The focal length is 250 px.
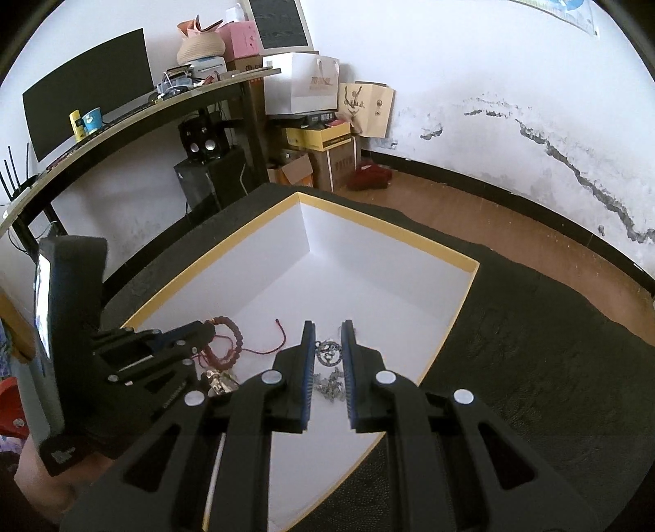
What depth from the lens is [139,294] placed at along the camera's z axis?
36.7cm

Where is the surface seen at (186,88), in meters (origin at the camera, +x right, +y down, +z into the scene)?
(-0.464, -0.581, 0.552)

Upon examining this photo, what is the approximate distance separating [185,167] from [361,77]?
3.813 ft

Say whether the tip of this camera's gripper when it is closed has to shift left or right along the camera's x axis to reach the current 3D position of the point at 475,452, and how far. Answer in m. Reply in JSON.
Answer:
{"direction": "right", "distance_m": 0.036}

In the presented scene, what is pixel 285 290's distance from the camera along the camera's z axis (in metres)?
0.34

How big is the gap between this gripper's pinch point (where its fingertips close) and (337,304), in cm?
18.8

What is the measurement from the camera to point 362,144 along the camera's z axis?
158.0 cm

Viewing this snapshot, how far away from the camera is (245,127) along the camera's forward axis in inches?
31.55

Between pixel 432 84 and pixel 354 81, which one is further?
pixel 354 81

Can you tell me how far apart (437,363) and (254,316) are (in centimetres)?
23.4

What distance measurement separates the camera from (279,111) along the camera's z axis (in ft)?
3.52

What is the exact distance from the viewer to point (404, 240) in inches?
9.78

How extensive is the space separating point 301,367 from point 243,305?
0.861ft

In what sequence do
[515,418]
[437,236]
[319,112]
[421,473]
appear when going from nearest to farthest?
[421,473], [515,418], [437,236], [319,112]

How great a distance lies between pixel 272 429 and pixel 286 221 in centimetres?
28.6

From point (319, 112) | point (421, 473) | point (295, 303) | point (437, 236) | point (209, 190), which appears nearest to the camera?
point (421, 473)

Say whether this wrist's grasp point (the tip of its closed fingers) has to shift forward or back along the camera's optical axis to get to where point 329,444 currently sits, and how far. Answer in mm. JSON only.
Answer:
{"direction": "forward", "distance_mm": 72}

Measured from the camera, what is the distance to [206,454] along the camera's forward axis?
5.2 cm

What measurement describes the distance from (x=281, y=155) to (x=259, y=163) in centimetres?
39.3

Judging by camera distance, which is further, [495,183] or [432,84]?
[495,183]

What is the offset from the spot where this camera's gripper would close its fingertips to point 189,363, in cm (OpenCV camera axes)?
(-8.8, 2.2, 0.1)

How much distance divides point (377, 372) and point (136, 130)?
81.4 centimetres

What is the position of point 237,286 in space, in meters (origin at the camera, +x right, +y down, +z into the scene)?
(-0.117, 0.023, 0.305)

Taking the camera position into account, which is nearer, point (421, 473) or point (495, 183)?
point (421, 473)

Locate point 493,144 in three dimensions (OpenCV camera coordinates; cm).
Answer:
(89.4, -67.7, 103.2)

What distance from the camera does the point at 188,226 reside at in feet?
4.10

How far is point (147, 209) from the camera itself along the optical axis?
100.8 cm
